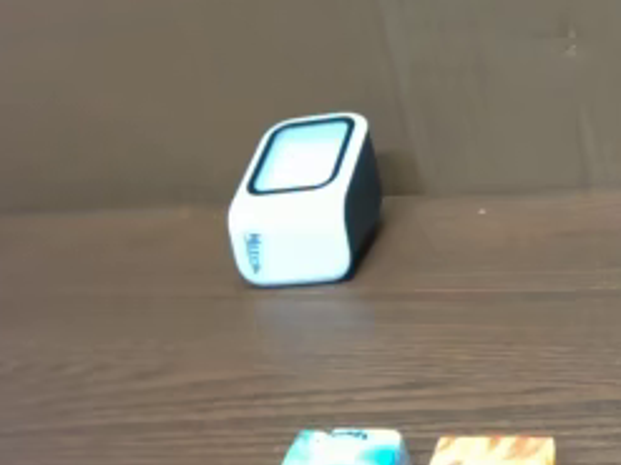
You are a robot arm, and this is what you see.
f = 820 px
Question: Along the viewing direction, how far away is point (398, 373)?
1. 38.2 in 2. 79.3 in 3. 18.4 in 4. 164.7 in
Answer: 3

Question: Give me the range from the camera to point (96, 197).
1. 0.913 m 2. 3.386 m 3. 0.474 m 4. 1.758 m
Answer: 1

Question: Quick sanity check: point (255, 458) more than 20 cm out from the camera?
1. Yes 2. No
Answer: 1

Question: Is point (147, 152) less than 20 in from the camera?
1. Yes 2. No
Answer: 2

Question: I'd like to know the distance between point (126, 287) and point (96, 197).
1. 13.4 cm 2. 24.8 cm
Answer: 2

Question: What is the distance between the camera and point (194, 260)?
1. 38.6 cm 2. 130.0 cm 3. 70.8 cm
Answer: 3

